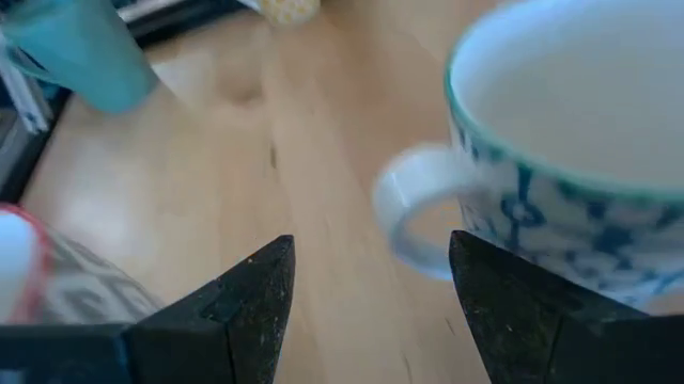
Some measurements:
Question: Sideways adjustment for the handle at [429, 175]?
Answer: It comes to 0.5 inches to the right.

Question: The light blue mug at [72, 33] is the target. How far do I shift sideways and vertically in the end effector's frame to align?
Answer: It's 9.5 inches to the left and 3.1 inches up in the gripper's frame.

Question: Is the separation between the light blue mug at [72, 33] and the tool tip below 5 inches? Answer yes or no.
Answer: No.

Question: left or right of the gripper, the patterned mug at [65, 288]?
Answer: Confirmed: left.

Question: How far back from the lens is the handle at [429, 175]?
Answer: Approximately 3.8 inches.

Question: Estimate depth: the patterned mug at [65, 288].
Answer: Somewhere near 4.1 inches.

